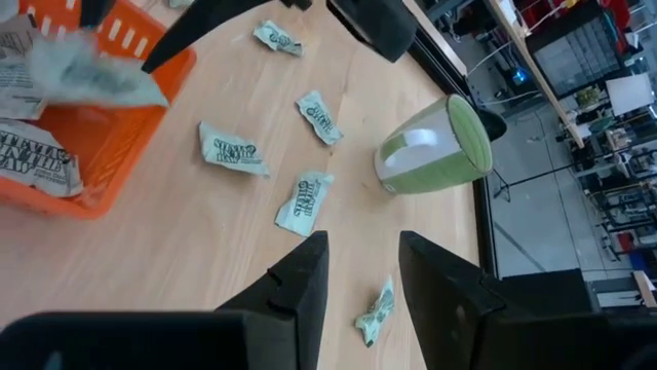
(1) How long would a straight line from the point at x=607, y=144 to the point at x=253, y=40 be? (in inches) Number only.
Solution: 187.8
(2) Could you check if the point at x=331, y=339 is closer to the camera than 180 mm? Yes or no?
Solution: no
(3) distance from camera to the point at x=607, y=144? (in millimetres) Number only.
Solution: 3775
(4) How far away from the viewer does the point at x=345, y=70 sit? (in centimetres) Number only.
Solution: 40.2
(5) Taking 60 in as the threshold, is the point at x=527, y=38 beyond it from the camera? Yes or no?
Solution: yes
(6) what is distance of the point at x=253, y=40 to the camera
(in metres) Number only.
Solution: 0.308
